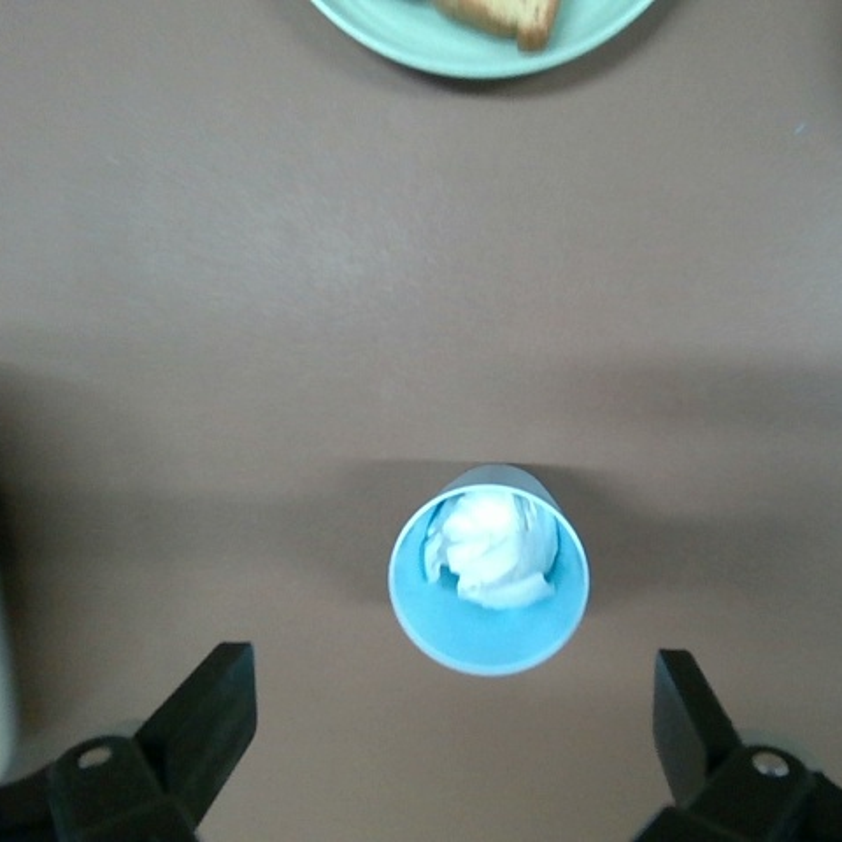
Tell me how much farther the gripper must advance to line up with the cup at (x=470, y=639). Answer: About 118 mm along the axis.
Gripper pointing at the cup with under 20 mm of offset from its axis? Write 1 for yes and 0 for no. Answer: 0
